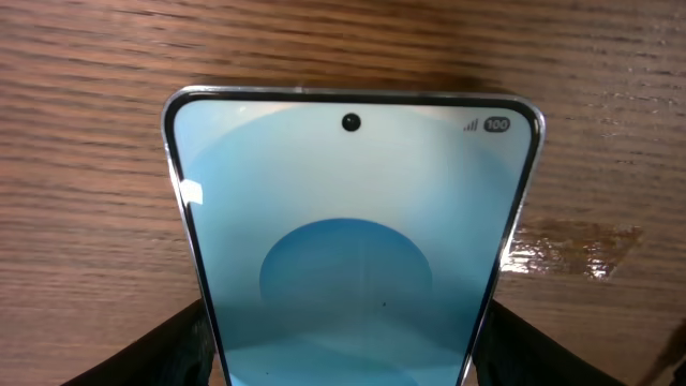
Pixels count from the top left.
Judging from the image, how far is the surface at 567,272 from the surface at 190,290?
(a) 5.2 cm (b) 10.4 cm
b
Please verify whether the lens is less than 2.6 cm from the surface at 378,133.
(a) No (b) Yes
a
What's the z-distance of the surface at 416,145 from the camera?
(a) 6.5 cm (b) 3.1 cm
a
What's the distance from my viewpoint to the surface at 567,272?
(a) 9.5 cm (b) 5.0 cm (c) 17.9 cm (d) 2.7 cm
a
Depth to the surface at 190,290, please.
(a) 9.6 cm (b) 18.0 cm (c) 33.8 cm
a
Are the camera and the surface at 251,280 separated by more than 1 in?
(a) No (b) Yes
b
